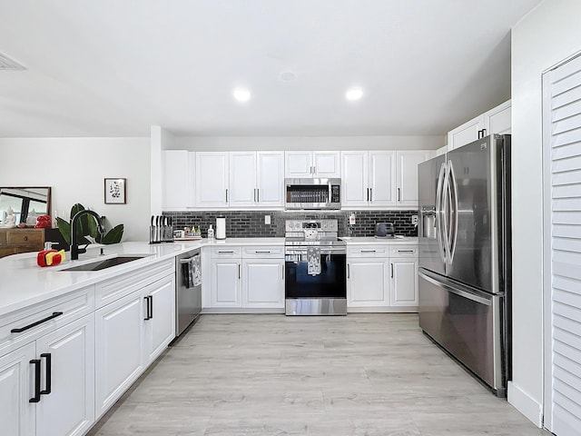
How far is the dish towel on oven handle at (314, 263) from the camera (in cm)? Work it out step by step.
Opposite edges: (313, 246), (314, 276)
True size ≈ 36.6 cm
Apparent size = √((314 - 313)² + (276 - 246)²) = 30 px
Focal length ≈ 340 px
Distance from the camera = focal length · true size / apparent size = 340 · 36.6 / 30 = 414.8 cm
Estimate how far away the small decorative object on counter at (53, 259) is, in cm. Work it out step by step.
Opposite edges: (36, 259), (65, 257)
True size ≈ 18.2 cm
Apparent size = √((65 - 36)² + (259 - 257)²) = 29 px
Distance from the camera = focal length · true size / apparent size = 340 · 18.2 / 29 = 213.4 cm
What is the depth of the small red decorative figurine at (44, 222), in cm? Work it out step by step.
Opposite edges: (35, 223), (52, 223)
True size ≈ 24.8 cm
Apparent size = 52 - 35 = 17 px
Distance from the camera = focal length · true size / apparent size = 340 · 24.8 / 17 = 496.0 cm
